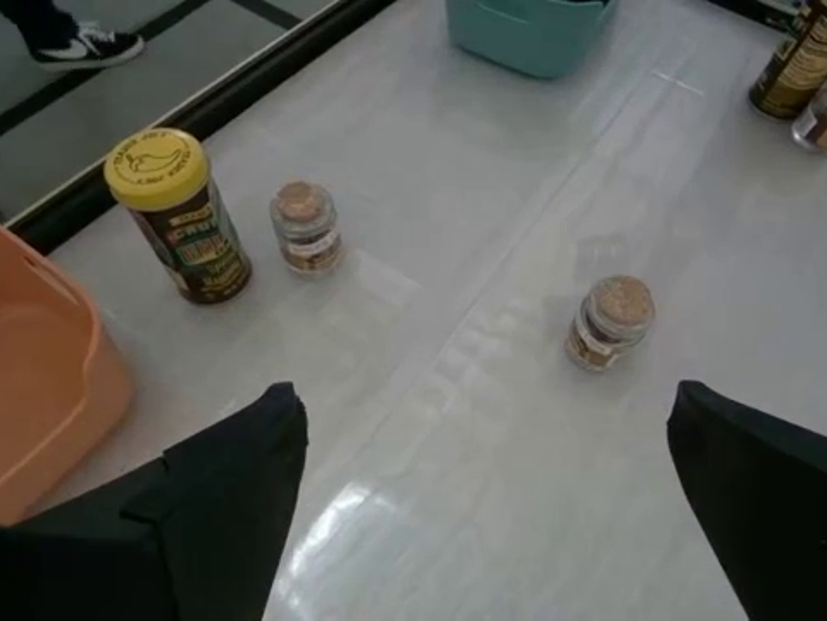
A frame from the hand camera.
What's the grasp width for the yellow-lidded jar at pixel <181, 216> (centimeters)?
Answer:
4.6cm.
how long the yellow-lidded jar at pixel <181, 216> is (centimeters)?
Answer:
11.3cm.
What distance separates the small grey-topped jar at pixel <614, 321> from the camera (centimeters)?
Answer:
31.3cm.
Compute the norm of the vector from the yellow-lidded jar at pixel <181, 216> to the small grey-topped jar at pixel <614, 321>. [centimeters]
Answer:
24.3cm.
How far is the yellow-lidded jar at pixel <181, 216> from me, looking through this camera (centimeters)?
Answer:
29.6cm.
